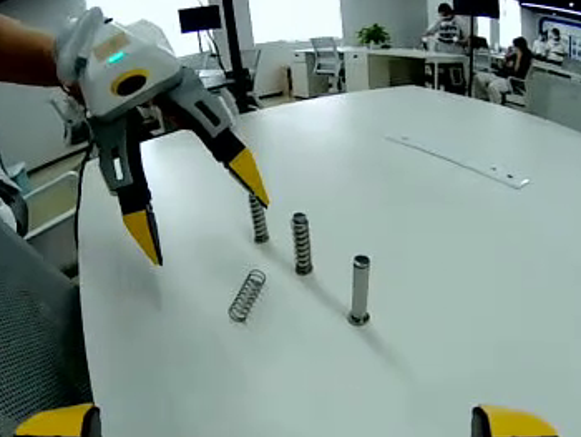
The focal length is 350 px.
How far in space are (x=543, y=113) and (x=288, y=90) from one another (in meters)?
4.713

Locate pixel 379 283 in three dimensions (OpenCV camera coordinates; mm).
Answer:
(79, 57, 302)

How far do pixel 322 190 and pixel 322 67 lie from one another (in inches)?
175.72

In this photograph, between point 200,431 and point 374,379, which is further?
point 374,379

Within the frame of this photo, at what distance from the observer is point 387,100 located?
994mm

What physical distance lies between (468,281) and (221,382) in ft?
0.759

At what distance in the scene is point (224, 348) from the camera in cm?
25.3

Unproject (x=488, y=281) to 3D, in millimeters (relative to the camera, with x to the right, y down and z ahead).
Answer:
(185, 55, 285)

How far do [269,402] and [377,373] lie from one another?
0.252 feet

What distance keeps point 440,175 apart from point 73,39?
49.2 centimetres

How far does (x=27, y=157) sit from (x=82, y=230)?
14.782ft

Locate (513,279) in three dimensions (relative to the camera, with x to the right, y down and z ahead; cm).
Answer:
(21.3, 5.4, 28.1)

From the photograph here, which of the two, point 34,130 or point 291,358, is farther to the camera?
point 34,130

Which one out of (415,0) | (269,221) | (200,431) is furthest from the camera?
(415,0)

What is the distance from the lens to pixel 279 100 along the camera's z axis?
4925mm

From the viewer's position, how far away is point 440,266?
0.312 meters

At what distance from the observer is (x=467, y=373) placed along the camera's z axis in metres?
0.207

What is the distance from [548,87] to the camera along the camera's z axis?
83.6 centimetres

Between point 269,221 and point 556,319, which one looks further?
point 269,221

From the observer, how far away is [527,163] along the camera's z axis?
530 millimetres

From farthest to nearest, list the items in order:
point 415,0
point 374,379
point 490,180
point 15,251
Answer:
1. point 415,0
2. point 490,180
3. point 15,251
4. point 374,379

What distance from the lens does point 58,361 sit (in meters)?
0.257

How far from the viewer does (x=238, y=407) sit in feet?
0.672
